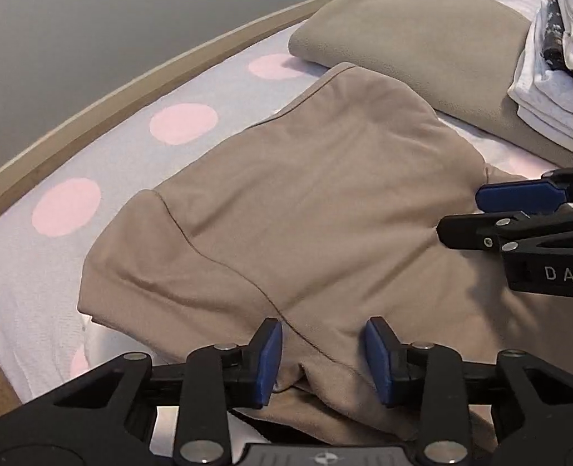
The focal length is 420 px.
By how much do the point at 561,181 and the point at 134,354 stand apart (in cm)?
21.5

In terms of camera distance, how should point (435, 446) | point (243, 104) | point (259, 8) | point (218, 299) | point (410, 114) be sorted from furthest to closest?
point (259, 8) > point (243, 104) > point (410, 114) > point (218, 299) > point (435, 446)

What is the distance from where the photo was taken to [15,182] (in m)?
1.109

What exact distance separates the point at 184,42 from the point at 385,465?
5.217 ft

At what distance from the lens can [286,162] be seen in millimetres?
213

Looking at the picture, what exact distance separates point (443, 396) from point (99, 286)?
13.3cm

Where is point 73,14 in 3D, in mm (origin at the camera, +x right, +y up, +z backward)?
(-652, 643, -1006)

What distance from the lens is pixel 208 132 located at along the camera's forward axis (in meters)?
0.412

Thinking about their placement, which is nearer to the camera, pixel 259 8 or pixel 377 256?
pixel 377 256

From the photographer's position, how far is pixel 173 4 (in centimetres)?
126.3

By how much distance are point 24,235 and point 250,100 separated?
0.906 feet

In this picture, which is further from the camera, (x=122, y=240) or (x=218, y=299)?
(x=122, y=240)

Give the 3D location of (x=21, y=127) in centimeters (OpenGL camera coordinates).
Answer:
(-82.6, 32.0, -107.3)

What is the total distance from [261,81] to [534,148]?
0.318 metres

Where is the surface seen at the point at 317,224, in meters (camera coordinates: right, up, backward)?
(0.013, 0.004, -0.180)

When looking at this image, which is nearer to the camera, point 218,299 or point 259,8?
point 218,299

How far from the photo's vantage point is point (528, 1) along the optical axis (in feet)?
2.673

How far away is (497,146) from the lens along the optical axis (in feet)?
1.284

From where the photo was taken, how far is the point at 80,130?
1.225 m

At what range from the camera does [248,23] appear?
1.583m

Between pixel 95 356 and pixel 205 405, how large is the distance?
0.163 metres

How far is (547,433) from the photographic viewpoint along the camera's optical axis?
56 millimetres

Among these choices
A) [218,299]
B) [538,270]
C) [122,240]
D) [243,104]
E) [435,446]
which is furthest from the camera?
[243,104]
